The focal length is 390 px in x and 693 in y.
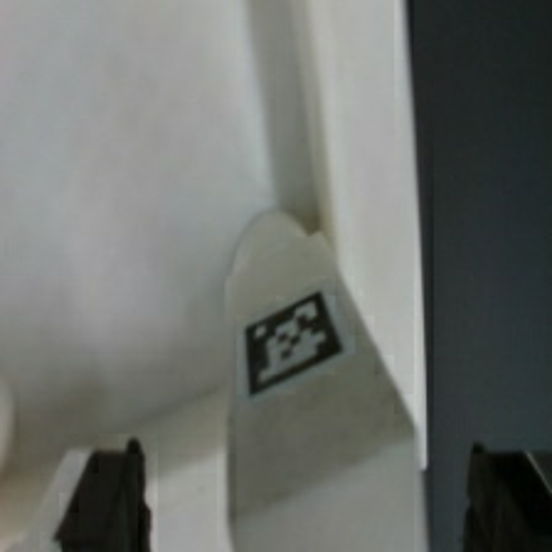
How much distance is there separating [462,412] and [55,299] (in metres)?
0.167

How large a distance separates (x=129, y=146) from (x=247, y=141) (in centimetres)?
3.9

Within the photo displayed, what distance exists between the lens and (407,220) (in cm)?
12.1

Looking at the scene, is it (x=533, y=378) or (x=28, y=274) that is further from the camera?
(x=533, y=378)

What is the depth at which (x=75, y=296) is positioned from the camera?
0.136 m

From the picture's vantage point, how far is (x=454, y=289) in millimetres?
164

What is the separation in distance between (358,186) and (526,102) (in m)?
0.086

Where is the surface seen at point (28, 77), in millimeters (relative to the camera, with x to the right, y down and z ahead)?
(-79, -34, 123)

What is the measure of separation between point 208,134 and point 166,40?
0.069ft

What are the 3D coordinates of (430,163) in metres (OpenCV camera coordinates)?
(0.059, -0.024, 0.153)

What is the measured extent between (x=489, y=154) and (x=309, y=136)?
0.251 feet

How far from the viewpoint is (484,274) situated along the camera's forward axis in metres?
0.165

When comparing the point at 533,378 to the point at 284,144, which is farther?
the point at 533,378

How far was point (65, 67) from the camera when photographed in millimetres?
124

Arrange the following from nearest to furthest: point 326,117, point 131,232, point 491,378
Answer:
point 326,117, point 131,232, point 491,378

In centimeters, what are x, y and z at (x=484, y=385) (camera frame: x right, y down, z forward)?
(9.1, 2.9, 17.5)

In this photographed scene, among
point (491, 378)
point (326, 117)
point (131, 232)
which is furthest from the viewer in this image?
point (491, 378)

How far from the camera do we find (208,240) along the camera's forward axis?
0.139 m

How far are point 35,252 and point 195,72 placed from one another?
6.4 centimetres

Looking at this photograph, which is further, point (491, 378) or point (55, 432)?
point (491, 378)

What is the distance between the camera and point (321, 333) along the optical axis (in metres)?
0.087

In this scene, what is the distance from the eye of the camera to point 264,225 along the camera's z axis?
0.138 meters

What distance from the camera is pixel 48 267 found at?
0.436 feet
